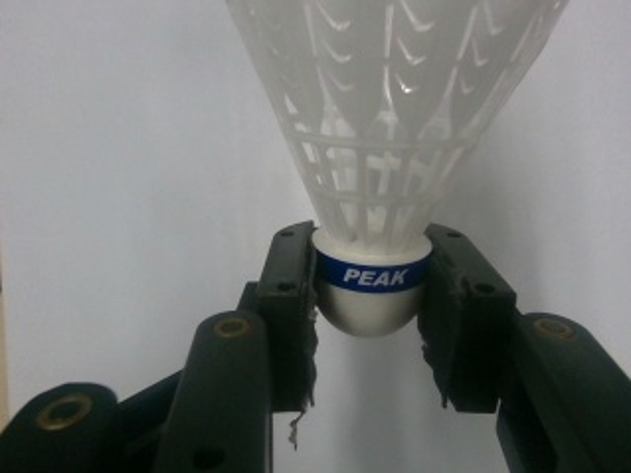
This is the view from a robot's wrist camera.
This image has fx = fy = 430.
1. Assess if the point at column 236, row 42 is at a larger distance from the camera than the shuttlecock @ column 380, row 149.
Yep.
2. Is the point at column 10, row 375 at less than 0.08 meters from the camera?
Nope.
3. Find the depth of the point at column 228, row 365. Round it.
0.06 meters.
